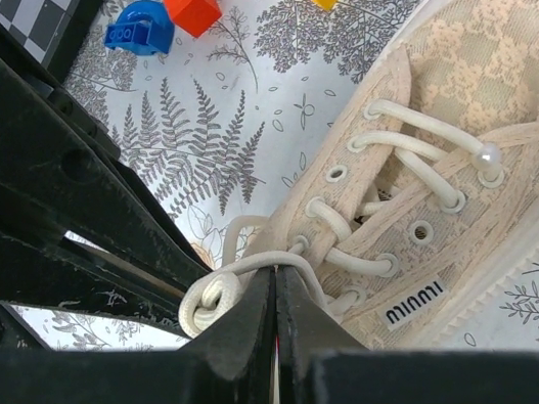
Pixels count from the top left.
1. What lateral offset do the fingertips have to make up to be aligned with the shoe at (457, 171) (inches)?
right by 2.4
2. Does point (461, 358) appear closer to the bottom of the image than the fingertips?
yes
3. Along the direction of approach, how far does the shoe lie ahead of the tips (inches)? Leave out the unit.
1.1
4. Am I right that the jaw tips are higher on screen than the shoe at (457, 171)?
no
